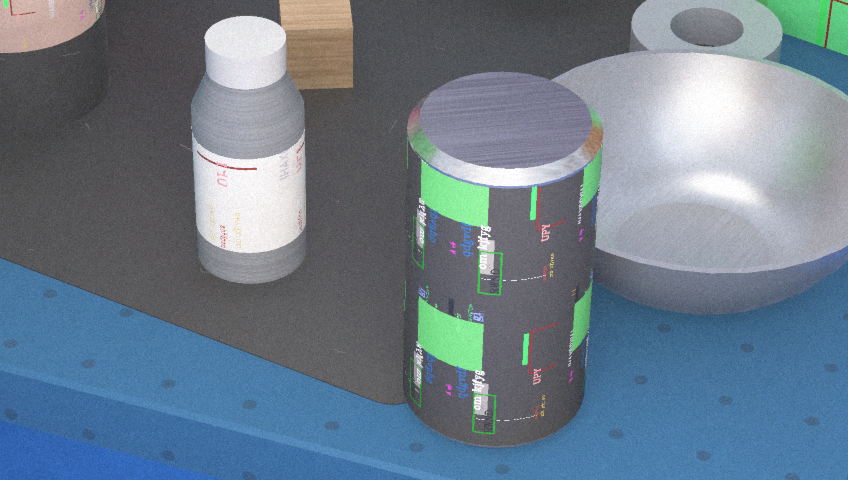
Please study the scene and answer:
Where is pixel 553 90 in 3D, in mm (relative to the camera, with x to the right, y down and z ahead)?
(44, -51, 833)

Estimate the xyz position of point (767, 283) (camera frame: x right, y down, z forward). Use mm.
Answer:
(124, 16, 881)

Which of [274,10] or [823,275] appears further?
[274,10]

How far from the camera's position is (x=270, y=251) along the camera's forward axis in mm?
935

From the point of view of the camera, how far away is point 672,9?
1.07 metres

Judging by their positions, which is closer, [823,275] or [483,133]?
[483,133]

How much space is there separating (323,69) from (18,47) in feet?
0.43

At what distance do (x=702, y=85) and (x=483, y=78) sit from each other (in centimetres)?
18.0

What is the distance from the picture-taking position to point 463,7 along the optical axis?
1107 millimetres

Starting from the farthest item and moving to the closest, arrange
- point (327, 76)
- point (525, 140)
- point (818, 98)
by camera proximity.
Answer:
point (327, 76)
point (818, 98)
point (525, 140)

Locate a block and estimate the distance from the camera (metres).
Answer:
(318, 42), 1.037 metres

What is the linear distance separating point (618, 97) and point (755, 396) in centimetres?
15.4

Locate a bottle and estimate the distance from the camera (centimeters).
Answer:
(249, 154), 90.6 centimeters

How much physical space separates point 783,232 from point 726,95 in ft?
0.21

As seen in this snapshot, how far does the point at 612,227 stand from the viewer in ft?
3.17

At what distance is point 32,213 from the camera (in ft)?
3.20

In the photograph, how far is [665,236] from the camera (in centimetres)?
96.4

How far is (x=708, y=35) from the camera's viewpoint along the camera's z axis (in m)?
1.08

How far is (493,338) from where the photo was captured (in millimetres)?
833
